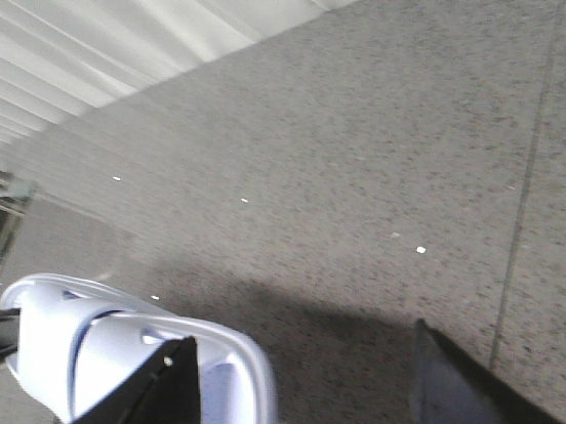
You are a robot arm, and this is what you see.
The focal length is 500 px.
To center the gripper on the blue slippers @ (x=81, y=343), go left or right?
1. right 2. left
2
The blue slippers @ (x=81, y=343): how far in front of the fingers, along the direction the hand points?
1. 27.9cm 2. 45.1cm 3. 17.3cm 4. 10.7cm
3
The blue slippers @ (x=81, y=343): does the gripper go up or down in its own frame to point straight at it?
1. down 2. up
1
